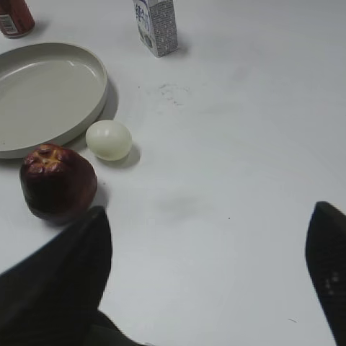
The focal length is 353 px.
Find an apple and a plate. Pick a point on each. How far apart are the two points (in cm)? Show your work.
Apple: pixel (58, 182), depth ≈ 31.1 cm
Plate: pixel (90, 107), depth ≈ 45.0 cm
Difference across the image ≈ 8.8 cm
Depth difference = 45.0 − 31.1 = 13.9 cm
Total distance = √(difference across the image² + depth difference²) = √(8.8² + 13.9²) = 16.5 cm
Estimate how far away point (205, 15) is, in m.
0.575
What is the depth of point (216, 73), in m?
0.483
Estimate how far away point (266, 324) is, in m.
0.285
